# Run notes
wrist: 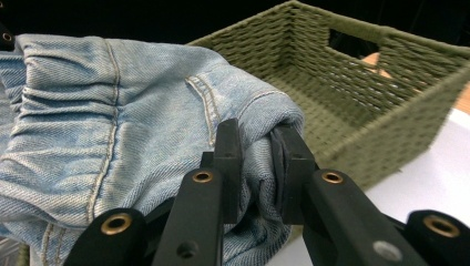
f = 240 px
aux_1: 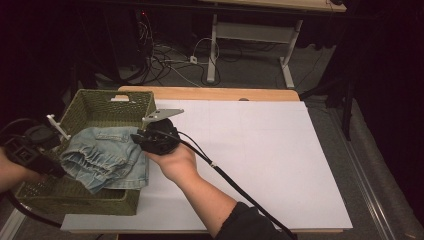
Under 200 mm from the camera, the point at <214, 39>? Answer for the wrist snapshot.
no
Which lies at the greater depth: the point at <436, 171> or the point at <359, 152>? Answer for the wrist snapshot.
the point at <436, 171>
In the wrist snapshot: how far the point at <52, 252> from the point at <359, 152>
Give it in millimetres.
202 mm
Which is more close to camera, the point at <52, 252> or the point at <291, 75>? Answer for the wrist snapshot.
the point at <52, 252>
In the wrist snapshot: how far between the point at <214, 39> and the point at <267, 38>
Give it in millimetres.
92 mm
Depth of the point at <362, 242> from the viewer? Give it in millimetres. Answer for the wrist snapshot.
48 mm
